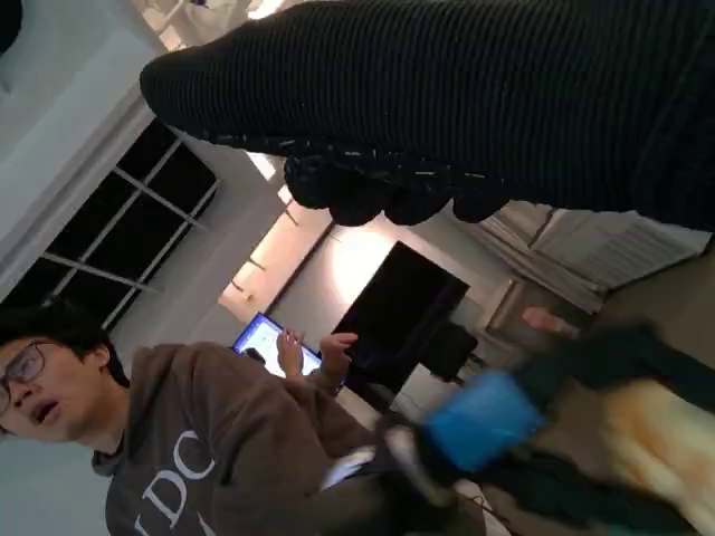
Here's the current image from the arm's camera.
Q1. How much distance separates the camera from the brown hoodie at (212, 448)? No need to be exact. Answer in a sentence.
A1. The z-distance from the camera to the brown hoodie at (212, 448) is 0.58 m.

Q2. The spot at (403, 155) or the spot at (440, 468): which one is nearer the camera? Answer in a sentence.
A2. Out of the spot at (403, 155) and the spot at (440, 468), closest to the camera is the spot at (403, 155).

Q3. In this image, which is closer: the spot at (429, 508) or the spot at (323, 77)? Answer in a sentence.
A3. Of the spot at (429, 508) and the spot at (323, 77), the one in front from the camera's view is the spot at (323, 77).

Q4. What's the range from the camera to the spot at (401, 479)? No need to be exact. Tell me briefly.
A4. The spot at (401, 479) is at a depth of 0.28 m.

